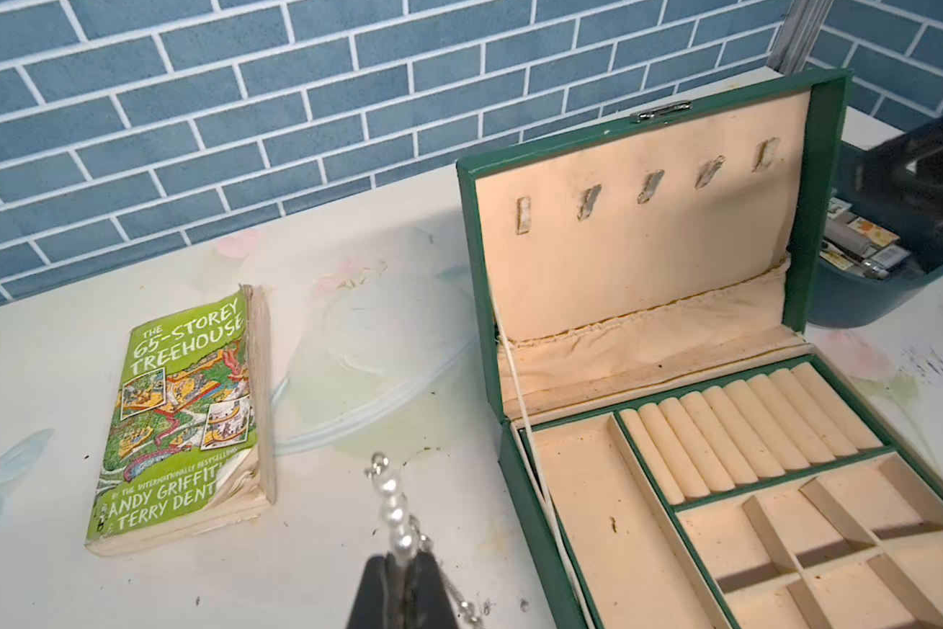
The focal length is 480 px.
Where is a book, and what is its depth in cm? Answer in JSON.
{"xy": [188, 476], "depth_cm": 35.7}
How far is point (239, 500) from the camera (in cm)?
33.9
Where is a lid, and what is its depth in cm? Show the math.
Location: (644, 227)
Edge pixels: (474, 288), (825, 212)
Span in pixels = √((825 - 474)² + (288 - 212)²) = 359 px
Physical span ≈ 22.8 cm
Distance from the camera = focal length · physical span / span in pixels = 480 · 22.8 / 359 = 30.5 cm
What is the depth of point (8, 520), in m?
0.387
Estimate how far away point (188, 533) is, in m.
0.355
